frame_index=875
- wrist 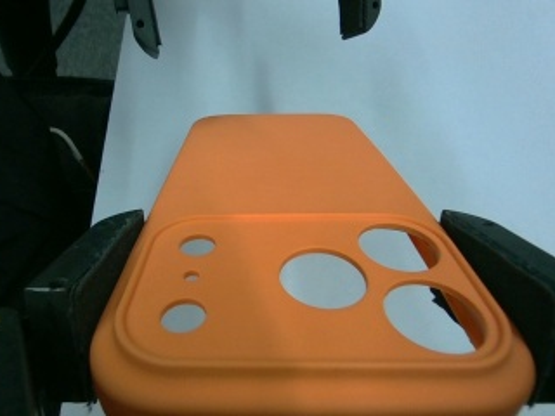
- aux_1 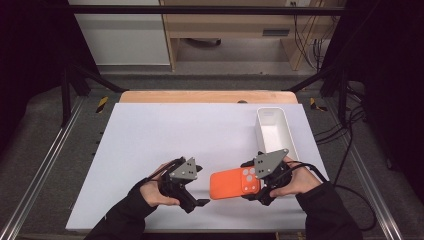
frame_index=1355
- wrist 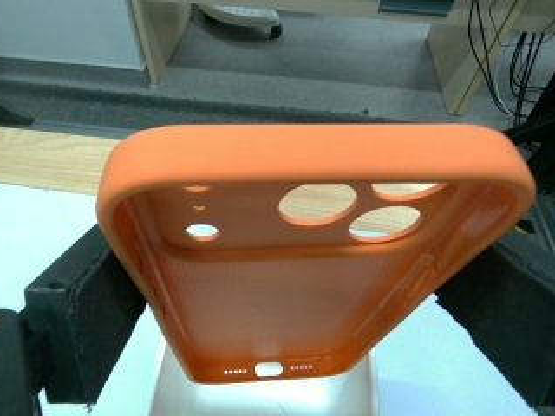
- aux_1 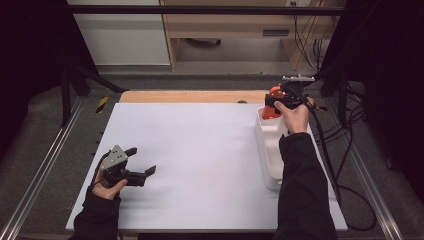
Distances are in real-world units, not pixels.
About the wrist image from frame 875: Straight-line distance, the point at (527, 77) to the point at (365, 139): 0.290 m.
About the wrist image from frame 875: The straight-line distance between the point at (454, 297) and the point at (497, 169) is 0.264 m.
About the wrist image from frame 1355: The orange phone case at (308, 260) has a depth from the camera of 0.085 m.
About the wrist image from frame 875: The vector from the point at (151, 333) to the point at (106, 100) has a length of 0.389 m.
